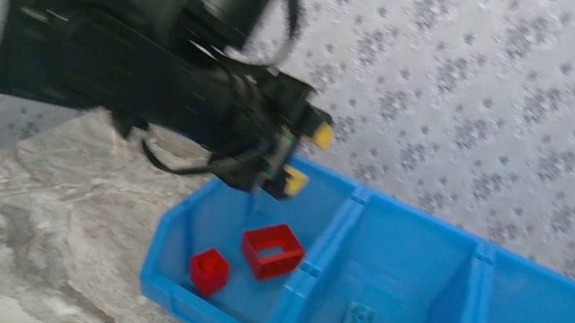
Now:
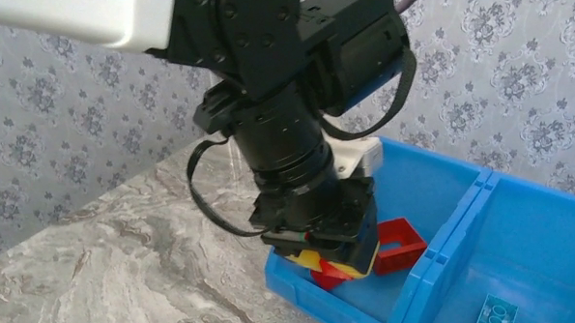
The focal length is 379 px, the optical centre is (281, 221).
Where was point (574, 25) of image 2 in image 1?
[436, 63]
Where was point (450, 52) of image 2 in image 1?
[338, 67]
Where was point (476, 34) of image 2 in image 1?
[361, 55]
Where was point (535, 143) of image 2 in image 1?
[403, 161]
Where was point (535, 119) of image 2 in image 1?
[404, 140]
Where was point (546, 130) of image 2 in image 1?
[412, 150]
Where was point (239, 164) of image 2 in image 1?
[121, 153]
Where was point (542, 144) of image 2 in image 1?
[408, 163]
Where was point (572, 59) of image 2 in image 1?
[434, 92]
